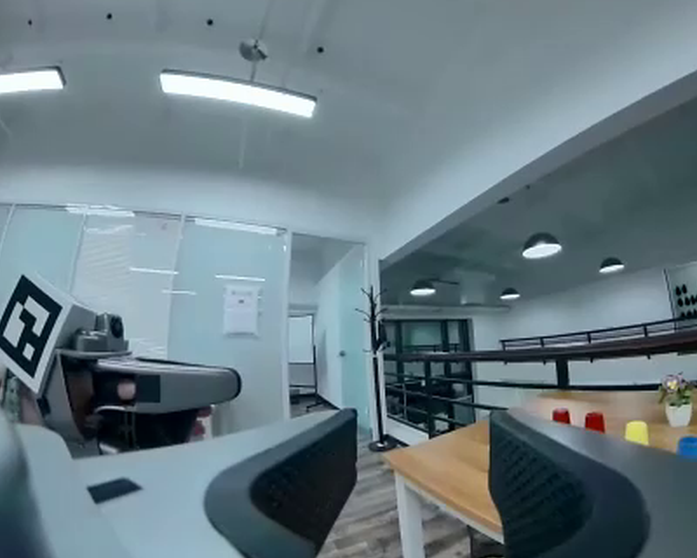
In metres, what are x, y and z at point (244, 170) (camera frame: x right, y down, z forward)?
(-1.200, -1.207, 2.924)

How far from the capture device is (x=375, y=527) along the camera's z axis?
1.218 m

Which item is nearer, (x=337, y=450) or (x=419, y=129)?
(x=337, y=450)

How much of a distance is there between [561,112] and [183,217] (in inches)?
127.38

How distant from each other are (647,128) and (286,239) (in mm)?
4584

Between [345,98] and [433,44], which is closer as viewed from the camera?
[433,44]

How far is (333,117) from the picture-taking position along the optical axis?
2.847 m

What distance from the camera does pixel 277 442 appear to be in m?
0.068

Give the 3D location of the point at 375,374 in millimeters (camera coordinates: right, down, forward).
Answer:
(257, 1000, 2693)

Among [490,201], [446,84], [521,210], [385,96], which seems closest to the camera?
[490,201]

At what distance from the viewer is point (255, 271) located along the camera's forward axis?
270.8cm

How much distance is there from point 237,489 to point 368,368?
9.618 feet

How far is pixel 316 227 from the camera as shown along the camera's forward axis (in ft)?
9.954

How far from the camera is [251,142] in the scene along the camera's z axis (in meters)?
2.990

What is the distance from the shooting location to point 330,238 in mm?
3079

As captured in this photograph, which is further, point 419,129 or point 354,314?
point 354,314

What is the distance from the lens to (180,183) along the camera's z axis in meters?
2.673

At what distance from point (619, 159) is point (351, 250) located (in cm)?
410.8

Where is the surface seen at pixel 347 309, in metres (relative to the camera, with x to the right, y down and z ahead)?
(-0.018, 0.408, 3.585)

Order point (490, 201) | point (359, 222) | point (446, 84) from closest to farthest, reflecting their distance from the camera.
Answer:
point (490, 201), point (446, 84), point (359, 222)

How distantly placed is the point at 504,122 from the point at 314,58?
183.9cm

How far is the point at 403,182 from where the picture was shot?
9.534 feet

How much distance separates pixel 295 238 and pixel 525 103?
260.2 cm
